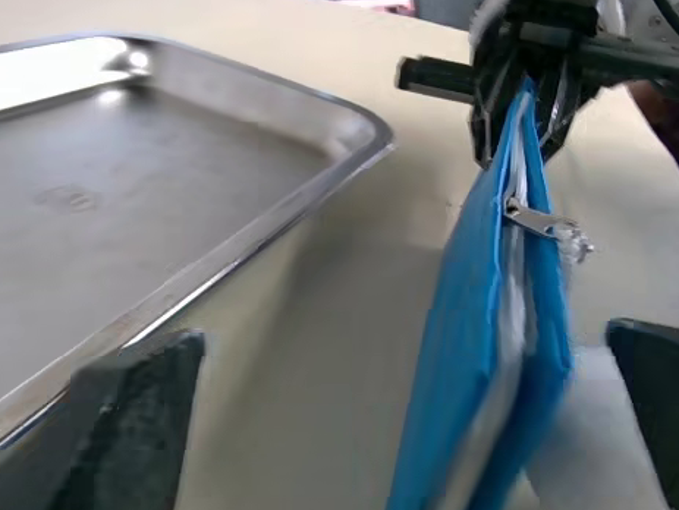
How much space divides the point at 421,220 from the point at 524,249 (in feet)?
0.543

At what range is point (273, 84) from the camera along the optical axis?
0.352 metres

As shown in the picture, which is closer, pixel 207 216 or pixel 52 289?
pixel 52 289

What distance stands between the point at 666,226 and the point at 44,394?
0.327 meters

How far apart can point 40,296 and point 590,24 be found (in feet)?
0.764

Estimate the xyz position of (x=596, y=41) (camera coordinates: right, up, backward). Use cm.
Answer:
(10.2, 8.5, -23.1)

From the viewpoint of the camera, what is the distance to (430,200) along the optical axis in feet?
0.987

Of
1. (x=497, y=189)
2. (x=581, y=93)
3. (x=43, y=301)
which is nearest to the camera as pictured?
(x=497, y=189)

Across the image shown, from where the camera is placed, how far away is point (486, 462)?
0.098m

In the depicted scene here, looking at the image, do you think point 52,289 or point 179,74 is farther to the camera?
point 179,74

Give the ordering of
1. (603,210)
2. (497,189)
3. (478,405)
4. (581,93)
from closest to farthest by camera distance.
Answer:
1. (478,405)
2. (497,189)
3. (581,93)
4. (603,210)

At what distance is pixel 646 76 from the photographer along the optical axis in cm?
22.8

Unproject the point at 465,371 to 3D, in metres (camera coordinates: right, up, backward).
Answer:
(0.021, -0.020, -0.096)

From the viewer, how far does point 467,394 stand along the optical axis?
9.2 centimetres

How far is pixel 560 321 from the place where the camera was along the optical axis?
9.5 cm

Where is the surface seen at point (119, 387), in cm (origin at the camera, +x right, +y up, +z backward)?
(-2.6, -1.6, -6.9)

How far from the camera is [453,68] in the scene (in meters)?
0.259

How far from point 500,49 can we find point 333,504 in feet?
0.611

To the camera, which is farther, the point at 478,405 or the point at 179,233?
the point at 179,233

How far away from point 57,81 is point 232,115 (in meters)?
0.098

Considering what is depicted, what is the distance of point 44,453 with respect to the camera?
5.9 centimetres

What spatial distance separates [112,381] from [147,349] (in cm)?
1.3

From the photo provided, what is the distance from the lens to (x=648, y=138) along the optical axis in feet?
1.549
